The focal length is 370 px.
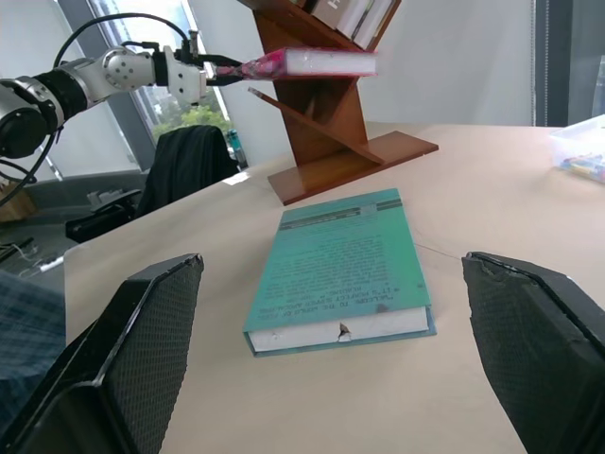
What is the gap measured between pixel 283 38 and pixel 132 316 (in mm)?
687

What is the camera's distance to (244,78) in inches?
21.00

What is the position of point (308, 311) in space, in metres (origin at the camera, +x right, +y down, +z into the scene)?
(0.009, 0.073, 0.324)

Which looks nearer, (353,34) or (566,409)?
(566,409)

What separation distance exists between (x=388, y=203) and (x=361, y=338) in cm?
19.0

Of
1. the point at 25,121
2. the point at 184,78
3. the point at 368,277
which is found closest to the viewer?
the point at 368,277

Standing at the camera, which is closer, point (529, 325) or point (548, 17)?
point (529, 325)

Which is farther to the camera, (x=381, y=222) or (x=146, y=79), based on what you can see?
(x=146, y=79)

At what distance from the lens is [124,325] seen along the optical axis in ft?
0.21

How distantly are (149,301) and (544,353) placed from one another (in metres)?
0.07

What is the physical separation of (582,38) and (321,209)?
0.65m

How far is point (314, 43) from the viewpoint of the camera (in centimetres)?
62.5

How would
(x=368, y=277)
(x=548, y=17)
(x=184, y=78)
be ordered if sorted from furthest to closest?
(x=548, y=17) > (x=184, y=78) > (x=368, y=277)

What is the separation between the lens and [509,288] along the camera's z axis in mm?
79

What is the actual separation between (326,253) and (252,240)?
0.17 metres

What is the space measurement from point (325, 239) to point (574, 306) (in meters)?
0.35

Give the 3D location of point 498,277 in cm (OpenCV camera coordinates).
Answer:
(4.5, 1.1, 8.3)

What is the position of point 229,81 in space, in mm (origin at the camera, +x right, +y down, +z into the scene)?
(-100, -211, 542)

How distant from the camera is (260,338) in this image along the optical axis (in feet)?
1.06

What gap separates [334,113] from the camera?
58.6cm

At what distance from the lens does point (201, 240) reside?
57.9cm

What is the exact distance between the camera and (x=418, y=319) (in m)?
0.30

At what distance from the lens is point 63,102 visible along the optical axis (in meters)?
0.46
